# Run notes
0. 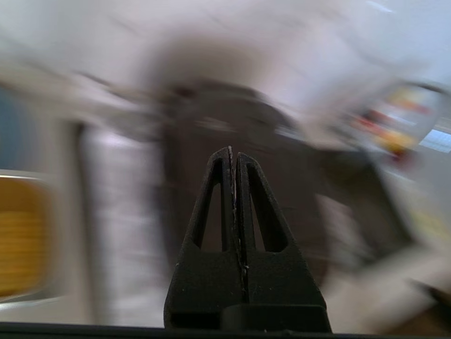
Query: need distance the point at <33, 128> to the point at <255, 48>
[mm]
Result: 479 millimetres.
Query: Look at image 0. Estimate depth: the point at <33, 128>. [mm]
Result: 486 millimetres.
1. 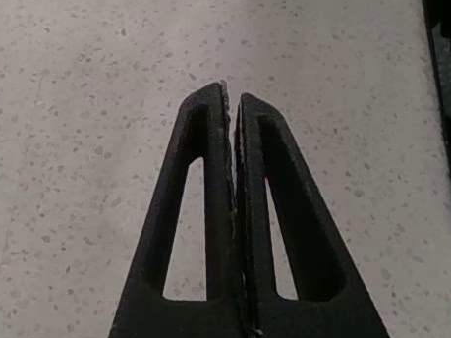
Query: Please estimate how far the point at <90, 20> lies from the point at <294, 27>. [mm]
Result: 100 millimetres.
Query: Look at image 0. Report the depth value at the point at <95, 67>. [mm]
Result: 551 millimetres.
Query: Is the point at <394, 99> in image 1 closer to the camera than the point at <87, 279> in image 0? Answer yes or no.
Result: Yes.
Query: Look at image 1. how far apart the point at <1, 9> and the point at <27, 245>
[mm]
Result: 122 millimetres.
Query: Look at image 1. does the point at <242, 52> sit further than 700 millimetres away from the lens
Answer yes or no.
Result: No.
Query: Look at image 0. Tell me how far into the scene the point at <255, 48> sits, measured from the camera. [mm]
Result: 686 millimetres.
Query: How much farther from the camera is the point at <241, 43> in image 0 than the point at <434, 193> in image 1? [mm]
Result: 369 millimetres.
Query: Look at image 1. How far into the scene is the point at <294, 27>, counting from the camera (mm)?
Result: 315 millimetres.
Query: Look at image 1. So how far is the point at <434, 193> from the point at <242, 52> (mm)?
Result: 107 millimetres.
